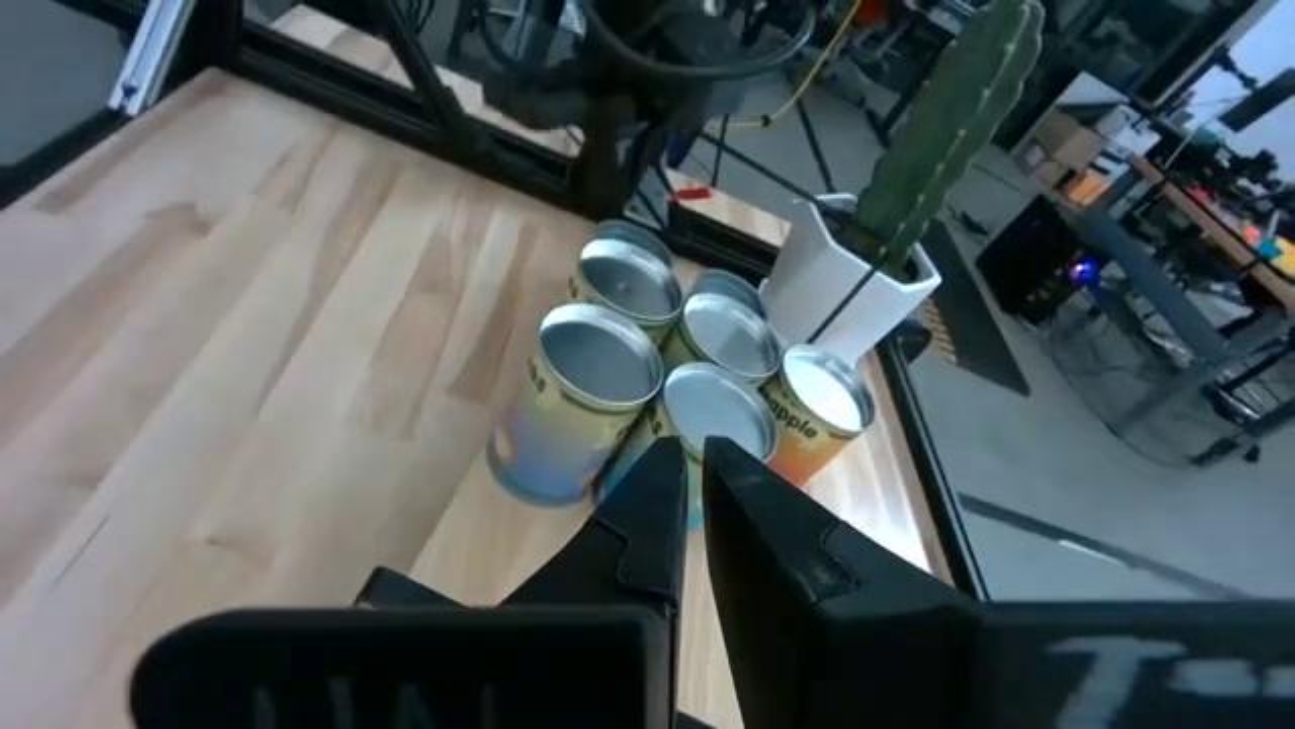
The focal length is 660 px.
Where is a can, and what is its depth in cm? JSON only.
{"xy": [595, 373], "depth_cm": 31.9}
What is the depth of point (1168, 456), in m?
2.948
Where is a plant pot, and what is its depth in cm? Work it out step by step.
Pixel: (812, 282)
Opposite edges: (775, 265), (908, 315)
Apparent size = sqrt((908 - 775)^2 + (315 - 265)^2) = 142 px
Actual size: about 12.6 cm
Depth = focal length * actual size / apparent size = 660 * 12.6 / 142 = 58.6 cm
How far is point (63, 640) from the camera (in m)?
0.273
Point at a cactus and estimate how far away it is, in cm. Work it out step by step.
Pixel: (968, 98)
Opposite edges: (914, 105), (979, 148)
Apparent size = sqrt((979 - 914)^2 + (148 - 105)^2) = 78 px
Actual size: about 6.0 cm
Depth = focal length * actual size / apparent size = 660 * 6.0 / 78 = 50.8 cm
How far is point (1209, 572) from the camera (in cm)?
239.9
